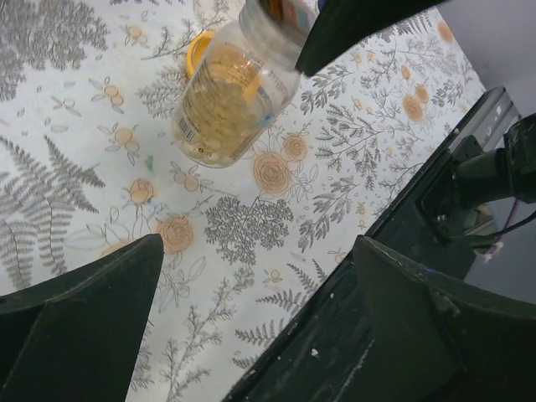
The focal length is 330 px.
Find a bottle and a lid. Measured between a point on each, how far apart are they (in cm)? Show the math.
Bottle: pixel (244, 81), depth ~ 15.1 cm
Lid: pixel (276, 25), depth ~ 13.3 cm
Difference in the image plane ~ 2.1 cm
Depth difference = 15.1 - 13.3 = 1.8 cm
Total distance = sqrt(difference in the image plane**2 + depth difference**2) = sqrt(2.1**2 + 1.8**2) = 2.8 cm
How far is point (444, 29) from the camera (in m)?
0.55
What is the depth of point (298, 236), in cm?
29.8
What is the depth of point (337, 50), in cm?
14.3
